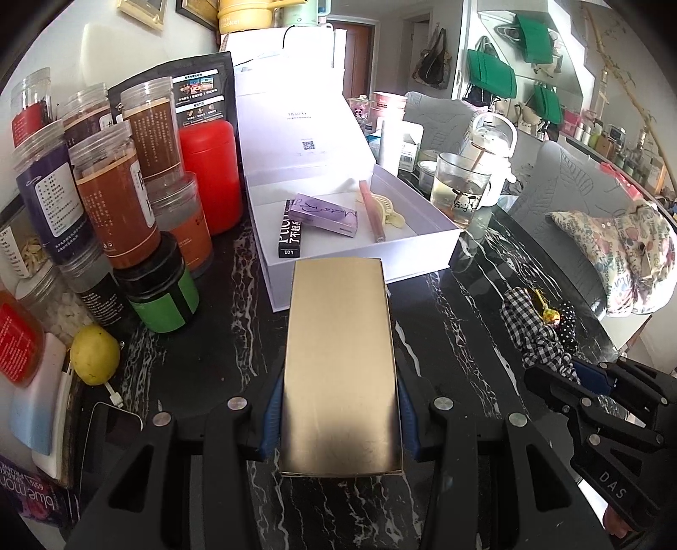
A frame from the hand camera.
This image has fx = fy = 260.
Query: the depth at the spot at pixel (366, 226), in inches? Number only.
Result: 14.0
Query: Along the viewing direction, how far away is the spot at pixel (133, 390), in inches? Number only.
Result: 6.7
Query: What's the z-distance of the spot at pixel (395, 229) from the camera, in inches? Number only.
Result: 14.1
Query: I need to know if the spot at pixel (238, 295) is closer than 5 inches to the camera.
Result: No
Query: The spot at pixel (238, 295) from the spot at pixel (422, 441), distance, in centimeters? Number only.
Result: 24.0
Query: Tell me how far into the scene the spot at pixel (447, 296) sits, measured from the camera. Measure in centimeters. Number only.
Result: 27.7
